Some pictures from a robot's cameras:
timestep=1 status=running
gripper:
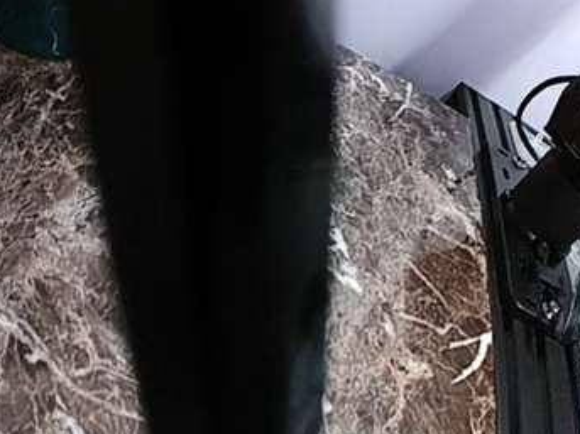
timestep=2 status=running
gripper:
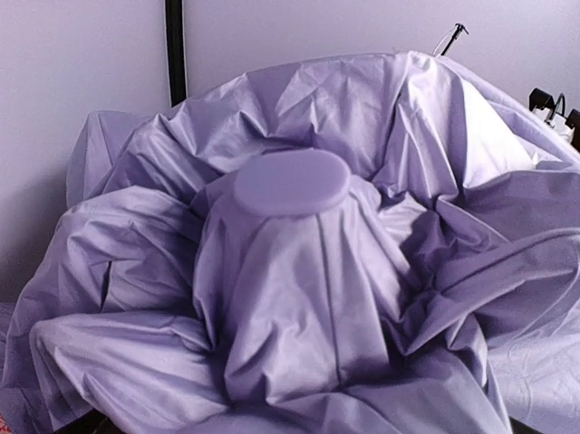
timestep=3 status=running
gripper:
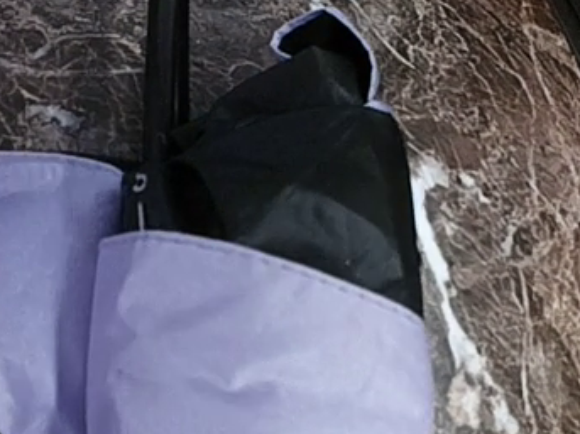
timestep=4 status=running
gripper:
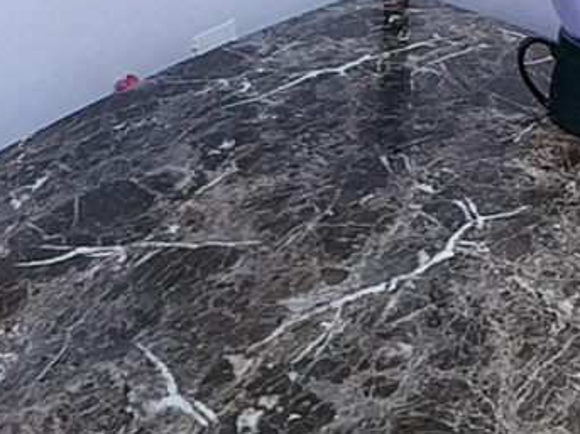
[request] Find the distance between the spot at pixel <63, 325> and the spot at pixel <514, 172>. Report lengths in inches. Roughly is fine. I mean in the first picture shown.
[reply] 15 inches
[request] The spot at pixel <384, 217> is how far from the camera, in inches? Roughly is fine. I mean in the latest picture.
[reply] The spot at pixel <384, 217> sits about 16 inches away.
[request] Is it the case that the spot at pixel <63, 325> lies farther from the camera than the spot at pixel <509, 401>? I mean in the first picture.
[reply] No.
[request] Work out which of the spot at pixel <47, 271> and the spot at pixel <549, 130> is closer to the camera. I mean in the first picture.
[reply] The spot at pixel <47, 271> is the nearer one.
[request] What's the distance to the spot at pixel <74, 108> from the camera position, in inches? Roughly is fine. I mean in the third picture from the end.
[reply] It's about 18 inches away.
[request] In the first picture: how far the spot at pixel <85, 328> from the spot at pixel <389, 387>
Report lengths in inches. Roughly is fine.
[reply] Estimated: 6 inches.
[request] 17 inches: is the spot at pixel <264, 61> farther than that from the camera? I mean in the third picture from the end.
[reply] Yes.
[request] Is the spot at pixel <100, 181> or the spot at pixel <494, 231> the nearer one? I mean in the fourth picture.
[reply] The spot at pixel <494, 231>.
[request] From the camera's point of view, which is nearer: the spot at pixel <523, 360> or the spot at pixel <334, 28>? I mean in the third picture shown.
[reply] I'd say the spot at pixel <334, 28>.
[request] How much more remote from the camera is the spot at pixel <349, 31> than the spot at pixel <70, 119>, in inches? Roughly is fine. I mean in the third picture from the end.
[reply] Close to 4 inches.
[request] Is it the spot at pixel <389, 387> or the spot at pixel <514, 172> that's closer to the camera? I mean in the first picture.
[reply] Should be the spot at pixel <389, 387>.
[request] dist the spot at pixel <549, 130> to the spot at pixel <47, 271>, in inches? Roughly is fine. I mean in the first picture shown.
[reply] It's about 13 inches.
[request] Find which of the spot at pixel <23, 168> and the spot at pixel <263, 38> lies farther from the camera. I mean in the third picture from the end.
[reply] Looks like the spot at pixel <263, 38>.
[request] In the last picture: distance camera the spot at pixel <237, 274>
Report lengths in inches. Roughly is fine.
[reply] Around 14 inches.
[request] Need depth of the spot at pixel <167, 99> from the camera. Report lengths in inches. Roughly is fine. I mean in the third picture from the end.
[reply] That's 28 inches.
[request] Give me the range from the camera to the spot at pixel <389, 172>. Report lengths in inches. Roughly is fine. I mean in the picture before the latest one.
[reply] Approximately 4 inches.
